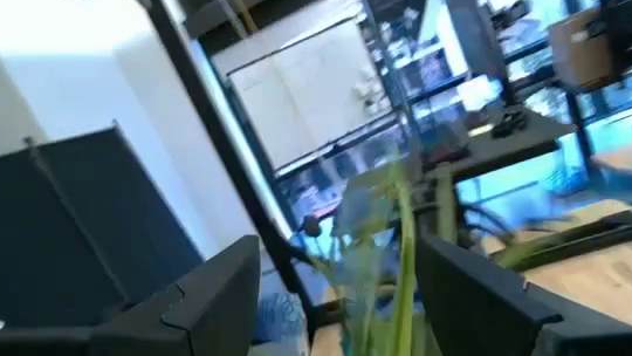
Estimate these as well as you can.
depth reading for point <308, 299>: 0.92 m
sensor-to-point <181, 158> distance: 3.57 m
depth to point <519, 161>: 1.08 m
closest to lens, point <435, 56> or point <483, 333>: point <483, 333>
point <149, 89> depth (from camera): 3.43 m
point <176, 113> camera range: 3.49 m
